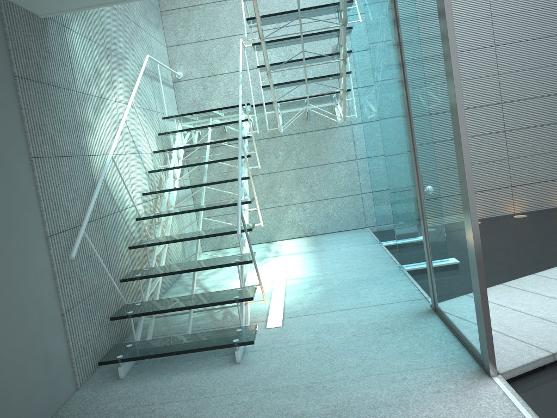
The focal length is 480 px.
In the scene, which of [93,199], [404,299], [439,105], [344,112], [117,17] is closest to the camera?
[439,105]

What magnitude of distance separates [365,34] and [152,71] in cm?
220

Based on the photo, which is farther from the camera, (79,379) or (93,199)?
(93,199)

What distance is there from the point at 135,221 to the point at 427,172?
2243 millimetres

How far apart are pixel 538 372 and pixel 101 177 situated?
2.53m

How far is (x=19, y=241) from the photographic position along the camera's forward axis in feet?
7.26

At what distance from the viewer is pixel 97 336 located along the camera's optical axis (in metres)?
2.80

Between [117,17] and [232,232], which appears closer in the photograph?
[232,232]

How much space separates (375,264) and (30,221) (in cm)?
266

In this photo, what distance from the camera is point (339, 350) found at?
2469 millimetres

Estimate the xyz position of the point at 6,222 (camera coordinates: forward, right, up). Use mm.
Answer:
(2137, -1205, -133)

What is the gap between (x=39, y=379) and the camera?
2.20 m

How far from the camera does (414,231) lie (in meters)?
3.06

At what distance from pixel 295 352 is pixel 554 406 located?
3.90 feet

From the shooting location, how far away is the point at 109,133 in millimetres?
3454

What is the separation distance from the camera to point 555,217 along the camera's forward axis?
16.1ft

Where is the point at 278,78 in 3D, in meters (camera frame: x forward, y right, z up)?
(5.53, 0.00, 1.30)

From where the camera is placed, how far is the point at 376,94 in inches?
144

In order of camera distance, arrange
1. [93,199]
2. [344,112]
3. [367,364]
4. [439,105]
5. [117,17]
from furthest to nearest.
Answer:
[344,112] → [117,17] → [93,199] → [367,364] → [439,105]

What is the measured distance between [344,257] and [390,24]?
222 centimetres

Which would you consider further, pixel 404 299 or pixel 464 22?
pixel 464 22

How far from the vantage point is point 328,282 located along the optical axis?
3.71 meters

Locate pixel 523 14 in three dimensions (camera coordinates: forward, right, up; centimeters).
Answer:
(520, 264, 192)
